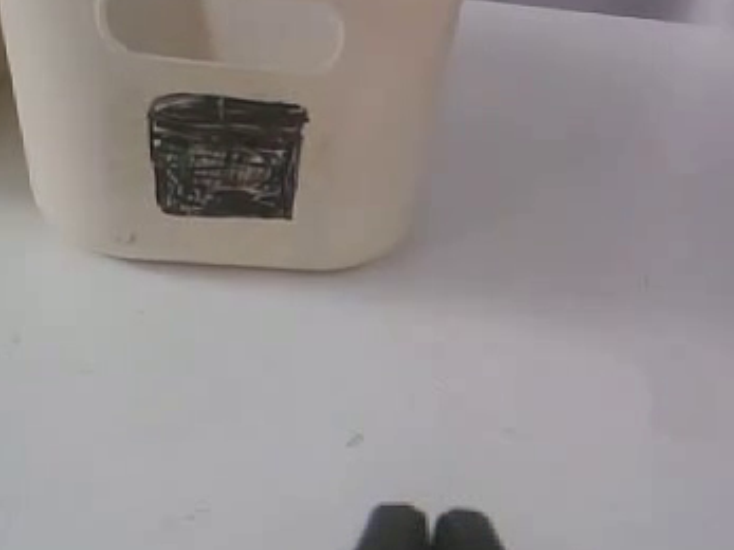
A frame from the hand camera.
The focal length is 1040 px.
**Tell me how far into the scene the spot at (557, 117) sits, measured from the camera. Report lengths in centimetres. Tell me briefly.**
Around 59.3 cm.

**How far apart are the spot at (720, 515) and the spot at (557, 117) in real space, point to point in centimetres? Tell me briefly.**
Roughly 29.9 cm in a straight line.

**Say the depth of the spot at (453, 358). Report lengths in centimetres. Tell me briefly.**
It's about 40.7 cm away.

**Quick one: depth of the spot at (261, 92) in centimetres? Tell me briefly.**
About 36.5 cm.

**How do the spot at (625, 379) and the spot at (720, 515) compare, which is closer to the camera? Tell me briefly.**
The spot at (720, 515) is nearer the lens.

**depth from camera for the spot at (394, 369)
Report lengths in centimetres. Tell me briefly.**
The camera is 39.9 cm from the spot at (394, 369).

